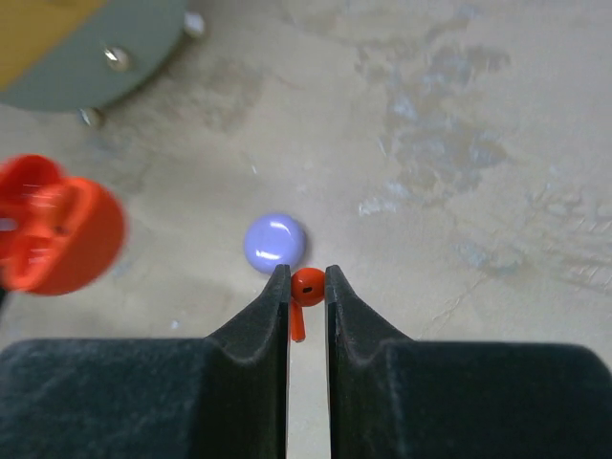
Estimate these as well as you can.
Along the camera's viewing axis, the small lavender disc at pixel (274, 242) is 28.8 centimetres out.
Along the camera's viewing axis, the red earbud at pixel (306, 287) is 14.6 centimetres out.
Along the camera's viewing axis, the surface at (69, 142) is 42.7 centimetres out.
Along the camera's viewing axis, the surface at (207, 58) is 39.7 centimetres out.
